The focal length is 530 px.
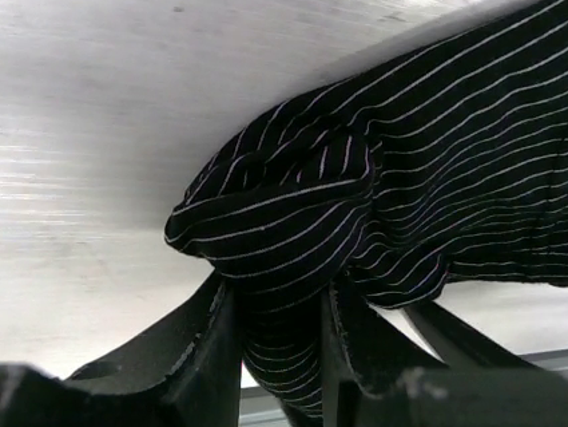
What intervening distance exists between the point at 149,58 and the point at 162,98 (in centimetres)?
1.1

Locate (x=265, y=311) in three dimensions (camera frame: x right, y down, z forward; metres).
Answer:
(-0.005, 0.025, 0.134)

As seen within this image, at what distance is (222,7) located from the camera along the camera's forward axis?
103mm

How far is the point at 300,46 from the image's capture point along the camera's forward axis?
0.114 meters

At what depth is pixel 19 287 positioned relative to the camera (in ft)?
0.509

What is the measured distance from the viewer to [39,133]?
4.58 inches

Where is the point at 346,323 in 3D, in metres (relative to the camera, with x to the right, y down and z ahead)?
(0.011, 0.020, 0.096)

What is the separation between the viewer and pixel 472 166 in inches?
5.64

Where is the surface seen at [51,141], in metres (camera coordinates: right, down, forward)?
(-0.052, -0.016, 0.119)

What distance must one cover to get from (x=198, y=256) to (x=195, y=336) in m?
0.045

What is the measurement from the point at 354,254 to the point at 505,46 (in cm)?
7.0

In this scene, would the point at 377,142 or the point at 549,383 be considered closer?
the point at 549,383

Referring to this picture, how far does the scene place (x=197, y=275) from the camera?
0.172 meters

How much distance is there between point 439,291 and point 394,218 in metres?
0.042

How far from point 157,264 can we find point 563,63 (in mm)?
124

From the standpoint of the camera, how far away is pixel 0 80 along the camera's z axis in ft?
0.344

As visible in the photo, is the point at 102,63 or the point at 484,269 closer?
the point at 102,63

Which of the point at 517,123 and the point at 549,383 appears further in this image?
the point at 517,123

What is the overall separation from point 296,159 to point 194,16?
0.041 meters

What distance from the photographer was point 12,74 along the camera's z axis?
10.4 cm

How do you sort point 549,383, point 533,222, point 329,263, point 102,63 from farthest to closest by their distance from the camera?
point 533,222 > point 329,263 > point 102,63 > point 549,383

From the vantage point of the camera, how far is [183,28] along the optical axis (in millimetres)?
105

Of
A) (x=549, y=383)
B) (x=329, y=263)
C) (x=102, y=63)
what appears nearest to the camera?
(x=549, y=383)
